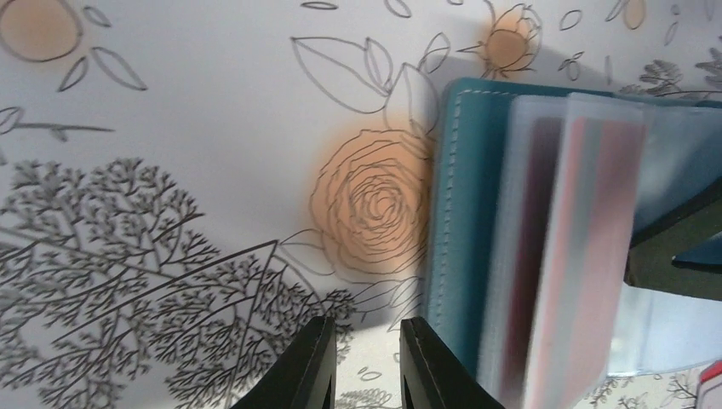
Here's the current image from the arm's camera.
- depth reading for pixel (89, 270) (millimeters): 76
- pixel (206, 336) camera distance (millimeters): 87
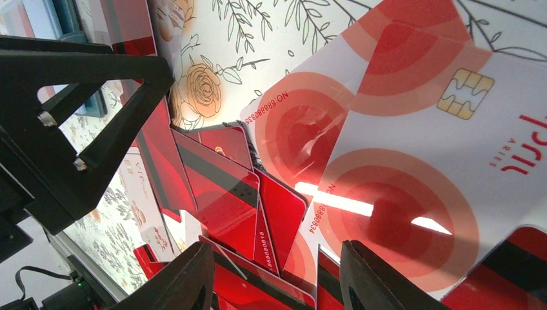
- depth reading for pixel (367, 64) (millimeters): 84
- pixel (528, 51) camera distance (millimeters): 62
